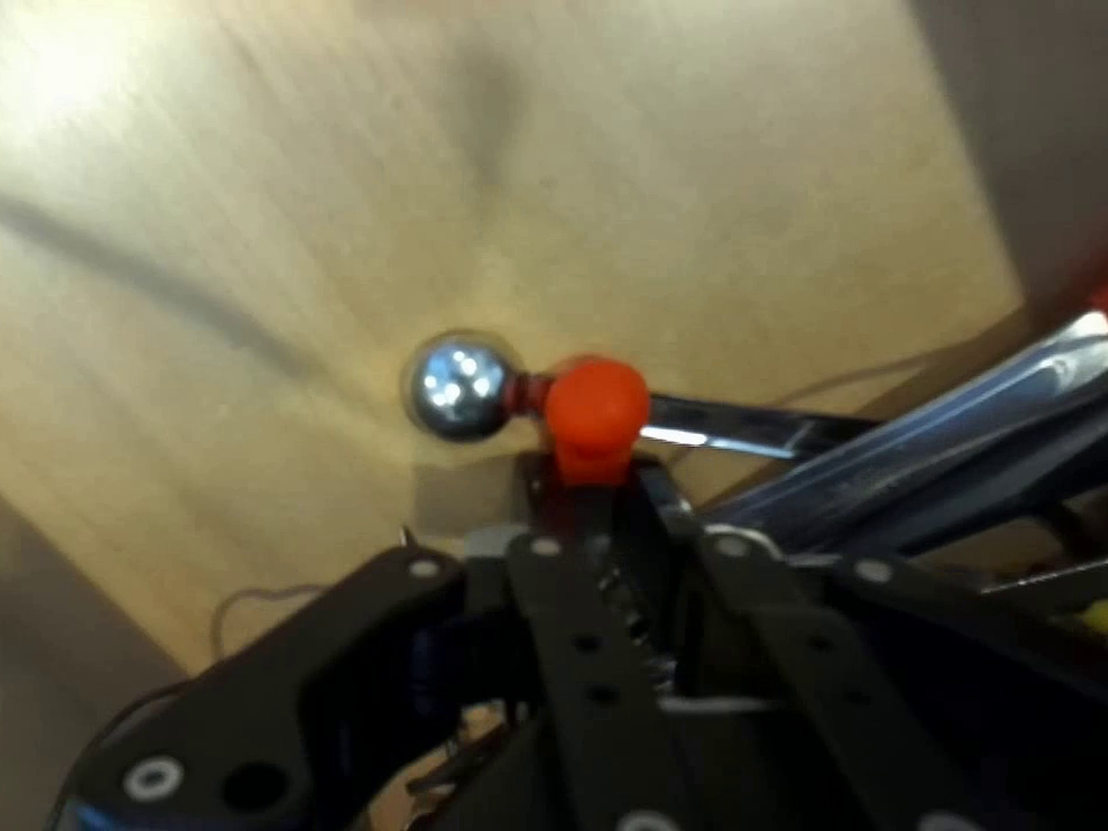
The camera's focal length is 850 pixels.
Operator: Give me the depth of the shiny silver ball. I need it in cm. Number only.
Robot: 15.7
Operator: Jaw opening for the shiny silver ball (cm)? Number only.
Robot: 2.0
